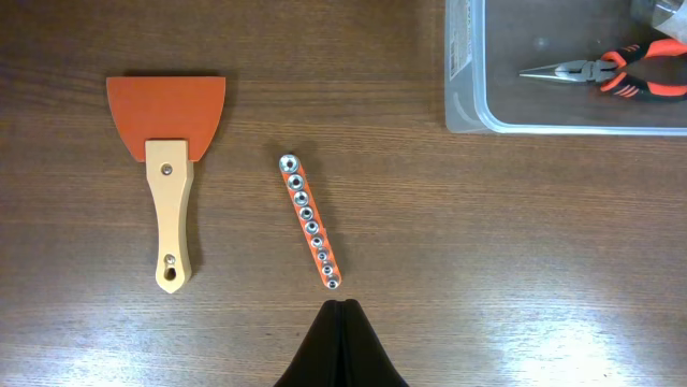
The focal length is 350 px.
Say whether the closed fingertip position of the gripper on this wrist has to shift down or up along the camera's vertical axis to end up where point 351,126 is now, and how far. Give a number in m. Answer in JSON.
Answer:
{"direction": "up", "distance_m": 0.094}

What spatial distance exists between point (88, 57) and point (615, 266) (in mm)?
510

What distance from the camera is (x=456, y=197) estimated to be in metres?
0.314

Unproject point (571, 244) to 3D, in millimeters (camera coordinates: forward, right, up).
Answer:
(319, 209, -46)

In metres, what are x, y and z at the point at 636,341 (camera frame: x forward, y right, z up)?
(0.325, 0.274, -0.138)

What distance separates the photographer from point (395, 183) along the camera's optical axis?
1.022ft

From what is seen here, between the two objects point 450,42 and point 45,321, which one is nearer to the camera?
point 450,42

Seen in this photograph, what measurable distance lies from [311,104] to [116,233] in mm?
207

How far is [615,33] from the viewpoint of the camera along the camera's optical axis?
0.311 m

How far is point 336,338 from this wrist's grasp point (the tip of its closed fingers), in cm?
2.3

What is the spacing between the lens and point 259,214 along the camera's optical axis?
0.309m

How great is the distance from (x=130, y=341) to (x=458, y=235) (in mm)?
311

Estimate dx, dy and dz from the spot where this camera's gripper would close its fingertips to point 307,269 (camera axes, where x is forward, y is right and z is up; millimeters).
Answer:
(218, -33, -33)

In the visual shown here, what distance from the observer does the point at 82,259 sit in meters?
0.306

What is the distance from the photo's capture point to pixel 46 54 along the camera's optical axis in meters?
0.298

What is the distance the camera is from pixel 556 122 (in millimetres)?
313

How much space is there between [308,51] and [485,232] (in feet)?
0.742

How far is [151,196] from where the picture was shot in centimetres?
30.5

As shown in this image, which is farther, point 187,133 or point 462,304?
point 462,304

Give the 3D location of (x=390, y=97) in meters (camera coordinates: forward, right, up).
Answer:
(0.308, 0.040, 0.086)

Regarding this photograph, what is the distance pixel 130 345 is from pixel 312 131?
0.829 ft

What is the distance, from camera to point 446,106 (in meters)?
0.306

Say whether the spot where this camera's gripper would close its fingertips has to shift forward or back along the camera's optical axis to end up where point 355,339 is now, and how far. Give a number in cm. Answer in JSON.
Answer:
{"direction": "back", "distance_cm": 2.5}
